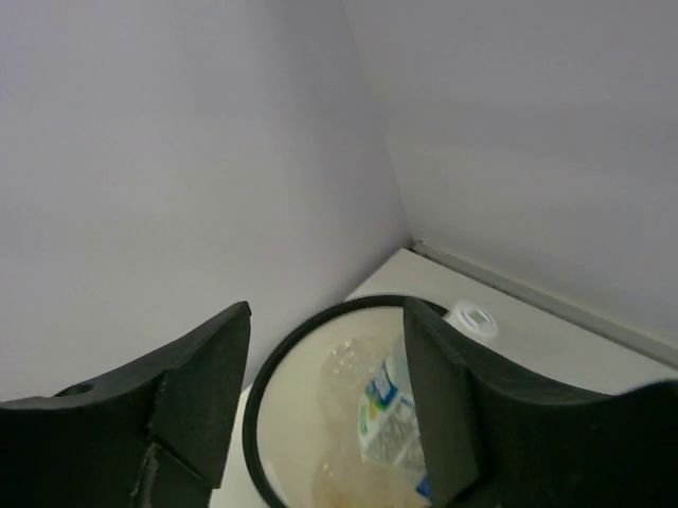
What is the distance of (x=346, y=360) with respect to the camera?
1.260 ft

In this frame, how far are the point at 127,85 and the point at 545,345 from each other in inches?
23.46

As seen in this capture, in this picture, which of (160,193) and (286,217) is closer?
(160,193)

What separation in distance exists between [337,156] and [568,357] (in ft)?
1.402

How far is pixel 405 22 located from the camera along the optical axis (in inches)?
20.27

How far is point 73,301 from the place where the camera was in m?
0.481

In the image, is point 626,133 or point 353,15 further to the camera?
point 353,15

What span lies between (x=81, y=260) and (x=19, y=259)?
0.056m

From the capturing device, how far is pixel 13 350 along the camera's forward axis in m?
0.460

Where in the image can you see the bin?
[266,402]

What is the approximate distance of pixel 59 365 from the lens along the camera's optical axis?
1.628 ft

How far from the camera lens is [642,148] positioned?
15.88 inches

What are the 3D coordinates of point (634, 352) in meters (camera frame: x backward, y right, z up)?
(-0.515, 0.364, -0.119)

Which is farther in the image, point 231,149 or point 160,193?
point 231,149

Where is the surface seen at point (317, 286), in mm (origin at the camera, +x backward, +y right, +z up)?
(-714, -40, -50)

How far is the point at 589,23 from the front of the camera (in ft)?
1.216

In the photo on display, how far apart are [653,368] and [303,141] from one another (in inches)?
20.91

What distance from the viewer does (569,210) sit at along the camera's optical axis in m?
0.512
